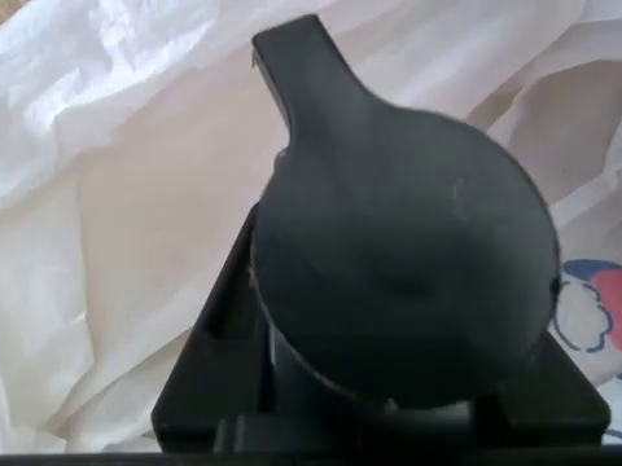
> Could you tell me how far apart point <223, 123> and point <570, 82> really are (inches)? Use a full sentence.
The actual distance between point <223, 123> and point <570, 82> is close to 5.5 in.
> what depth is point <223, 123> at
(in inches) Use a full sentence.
Relative to the camera, point <223, 123> sits at a depth of 5.4 in.
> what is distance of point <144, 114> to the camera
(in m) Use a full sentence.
Relative to the camera, point <144, 114> sits at a depth of 0.126 m.
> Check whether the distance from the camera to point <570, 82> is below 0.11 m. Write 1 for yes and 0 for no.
0
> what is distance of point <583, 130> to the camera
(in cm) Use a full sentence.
From the viewpoint of this photo, point <583, 130> is 16.8 cm away.
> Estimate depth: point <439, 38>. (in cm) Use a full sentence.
The camera is separated from point <439, 38> by 14.3 cm.
